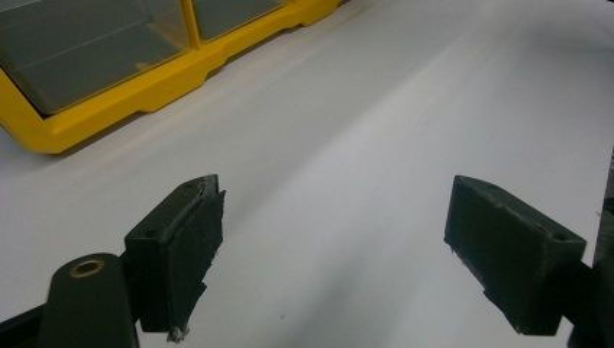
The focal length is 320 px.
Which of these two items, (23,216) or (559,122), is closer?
(23,216)

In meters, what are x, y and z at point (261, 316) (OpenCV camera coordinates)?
(-0.024, 0.074, 0.164)

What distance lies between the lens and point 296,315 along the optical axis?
0.165 meters

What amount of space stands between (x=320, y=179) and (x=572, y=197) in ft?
0.594

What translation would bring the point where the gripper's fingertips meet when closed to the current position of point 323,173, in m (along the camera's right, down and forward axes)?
(0.002, -0.008, 0.109)

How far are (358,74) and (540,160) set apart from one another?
6.51 inches

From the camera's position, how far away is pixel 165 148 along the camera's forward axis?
0.745 feet

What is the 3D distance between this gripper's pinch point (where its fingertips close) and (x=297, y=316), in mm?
86

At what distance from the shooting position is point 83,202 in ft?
0.646

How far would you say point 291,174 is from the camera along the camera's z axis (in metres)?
0.220

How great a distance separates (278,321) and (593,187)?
24.4 centimetres

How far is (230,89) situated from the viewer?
10.65 inches

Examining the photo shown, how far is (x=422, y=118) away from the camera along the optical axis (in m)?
0.263

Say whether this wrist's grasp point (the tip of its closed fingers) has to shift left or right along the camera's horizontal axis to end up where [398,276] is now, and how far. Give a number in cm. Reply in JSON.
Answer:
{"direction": "right", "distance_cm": 4.3}

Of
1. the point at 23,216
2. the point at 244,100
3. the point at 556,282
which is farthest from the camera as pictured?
the point at 244,100

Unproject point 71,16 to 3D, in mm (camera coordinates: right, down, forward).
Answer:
(-139, -93, 184)

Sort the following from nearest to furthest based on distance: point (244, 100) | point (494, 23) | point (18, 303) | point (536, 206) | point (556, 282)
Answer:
point (556, 282), point (18, 303), point (536, 206), point (244, 100), point (494, 23)

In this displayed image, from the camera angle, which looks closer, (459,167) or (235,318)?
(235,318)

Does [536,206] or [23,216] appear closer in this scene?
[23,216]

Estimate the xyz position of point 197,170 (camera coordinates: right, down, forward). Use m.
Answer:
(-0.076, -0.003, 0.217)

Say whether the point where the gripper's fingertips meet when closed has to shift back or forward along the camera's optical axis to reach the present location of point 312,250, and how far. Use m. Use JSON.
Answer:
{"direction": "forward", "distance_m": 0.074}

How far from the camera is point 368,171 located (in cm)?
22.6

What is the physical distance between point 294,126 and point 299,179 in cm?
5.0

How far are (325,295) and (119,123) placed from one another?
0.645 ft

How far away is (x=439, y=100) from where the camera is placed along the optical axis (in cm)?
27.8

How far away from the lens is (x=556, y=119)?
0.896ft

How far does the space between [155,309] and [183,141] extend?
0.600 feet
